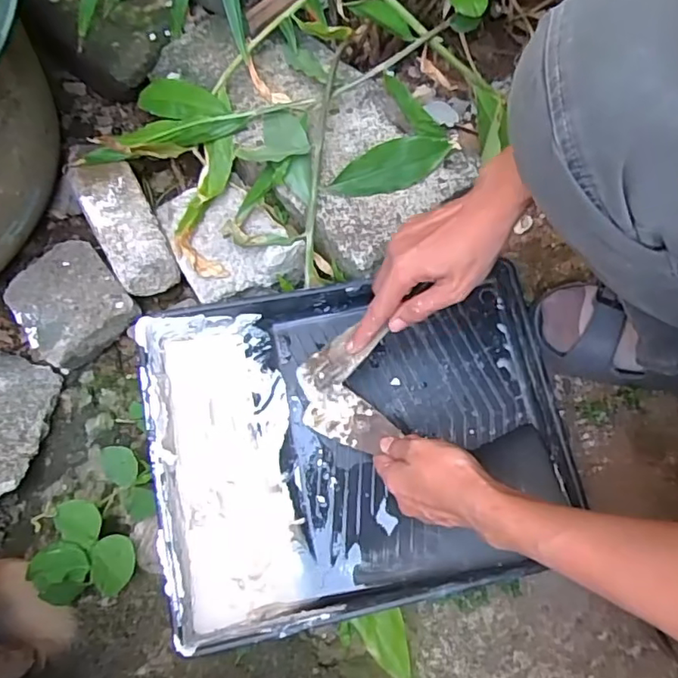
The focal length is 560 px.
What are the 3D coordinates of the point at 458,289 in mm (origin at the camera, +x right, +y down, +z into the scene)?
(90, -37, 420)

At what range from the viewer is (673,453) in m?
0.537

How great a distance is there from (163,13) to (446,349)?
529 millimetres

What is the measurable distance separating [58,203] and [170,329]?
274 millimetres

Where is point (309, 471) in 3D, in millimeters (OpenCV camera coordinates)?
(-27, 121, 515)

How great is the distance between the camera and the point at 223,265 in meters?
0.577

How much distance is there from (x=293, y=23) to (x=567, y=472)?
0.548 metres

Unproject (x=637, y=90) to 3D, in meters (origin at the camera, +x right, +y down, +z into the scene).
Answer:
(0.115, -0.096, 0.217)

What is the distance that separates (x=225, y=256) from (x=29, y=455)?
0.899ft

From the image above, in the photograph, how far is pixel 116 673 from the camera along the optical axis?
49.0 cm

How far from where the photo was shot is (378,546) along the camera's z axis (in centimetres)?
49.4

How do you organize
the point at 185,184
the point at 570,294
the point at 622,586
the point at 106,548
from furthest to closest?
the point at 185,184 → the point at 570,294 → the point at 106,548 → the point at 622,586

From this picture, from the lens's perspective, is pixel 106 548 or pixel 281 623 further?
pixel 106 548

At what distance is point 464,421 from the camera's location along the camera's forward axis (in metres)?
0.528

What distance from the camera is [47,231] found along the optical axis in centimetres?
66.9

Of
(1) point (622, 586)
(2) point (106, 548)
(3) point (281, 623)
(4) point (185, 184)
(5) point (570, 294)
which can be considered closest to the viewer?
(1) point (622, 586)

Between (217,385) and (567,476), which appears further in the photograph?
(217,385)

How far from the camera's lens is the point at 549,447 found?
51.4 cm

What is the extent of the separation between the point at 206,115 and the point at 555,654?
0.616 m

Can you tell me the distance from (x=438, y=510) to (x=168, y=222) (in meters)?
0.409

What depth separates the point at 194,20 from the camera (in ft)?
2.172

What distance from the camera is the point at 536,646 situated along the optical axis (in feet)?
1.593

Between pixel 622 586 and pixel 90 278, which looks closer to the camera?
pixel 622 586
